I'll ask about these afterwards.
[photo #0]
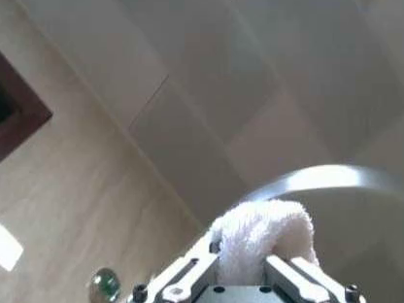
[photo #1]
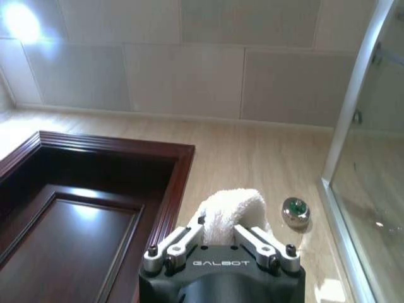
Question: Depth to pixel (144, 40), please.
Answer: Roughly 102.5 cm.

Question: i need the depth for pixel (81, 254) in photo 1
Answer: It's about 76.3 cm away.

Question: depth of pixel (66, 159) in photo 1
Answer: Roughly 102.5 cm.

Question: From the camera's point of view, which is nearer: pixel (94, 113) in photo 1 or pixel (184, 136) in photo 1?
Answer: The nearer one is pixel (184, 136) in photo 1.

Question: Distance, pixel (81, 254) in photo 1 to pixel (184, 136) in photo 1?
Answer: Straight line: 57.6 cm.

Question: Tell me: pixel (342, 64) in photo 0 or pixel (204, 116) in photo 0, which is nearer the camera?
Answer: Going with pixel (342, 64) in photo 0.

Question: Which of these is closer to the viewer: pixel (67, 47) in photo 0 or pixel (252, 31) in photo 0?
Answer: Looks like pixel (252, 31) in photo 0.

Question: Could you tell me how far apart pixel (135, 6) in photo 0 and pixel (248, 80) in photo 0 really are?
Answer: About 44.2 cm, straight-line.

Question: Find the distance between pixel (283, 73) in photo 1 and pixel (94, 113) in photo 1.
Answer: I get 107.8 cm.

